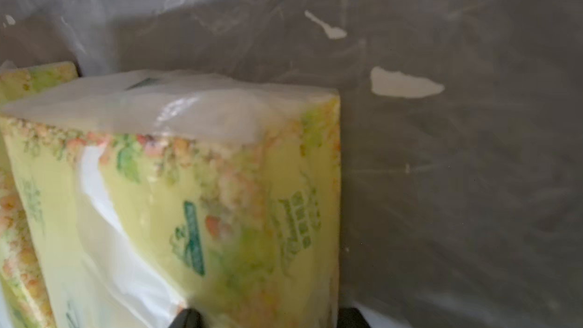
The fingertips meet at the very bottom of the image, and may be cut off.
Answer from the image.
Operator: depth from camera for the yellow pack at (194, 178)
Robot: The yellow pack at (194, 178) has a depth from the camera of 2.6 inches.
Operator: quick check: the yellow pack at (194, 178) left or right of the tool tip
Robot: For alignment with the yellow pack at (194, 178), the direction of travel is left.
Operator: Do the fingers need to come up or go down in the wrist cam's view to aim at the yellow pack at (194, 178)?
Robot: To point right at the yellow pack at (194, 178), the image-frame shift for the gripper is up.
